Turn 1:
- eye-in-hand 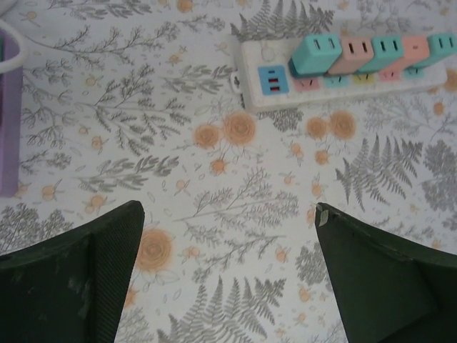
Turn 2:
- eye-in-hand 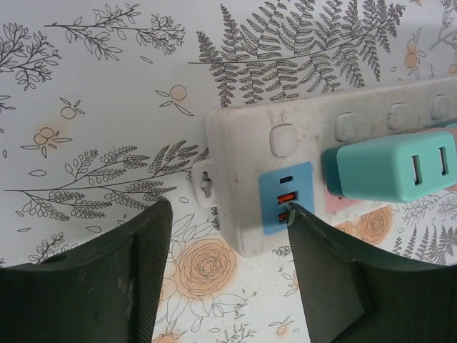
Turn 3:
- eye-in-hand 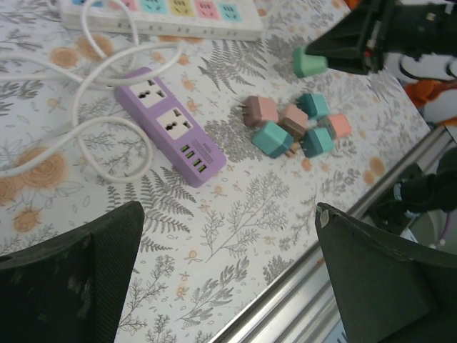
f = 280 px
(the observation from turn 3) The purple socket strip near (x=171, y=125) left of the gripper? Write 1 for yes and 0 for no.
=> 1
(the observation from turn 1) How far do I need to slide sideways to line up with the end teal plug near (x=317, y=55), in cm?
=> Right 9.1 centimeters
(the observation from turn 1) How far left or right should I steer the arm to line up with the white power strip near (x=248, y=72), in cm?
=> Right 2.2 centimeters
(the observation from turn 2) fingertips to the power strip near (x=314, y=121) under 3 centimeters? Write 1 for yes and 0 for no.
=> 0
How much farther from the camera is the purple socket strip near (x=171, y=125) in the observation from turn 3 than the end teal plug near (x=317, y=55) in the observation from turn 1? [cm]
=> 4.9 centimeters
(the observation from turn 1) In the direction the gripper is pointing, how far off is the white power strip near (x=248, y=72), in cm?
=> 21.0 centimeters
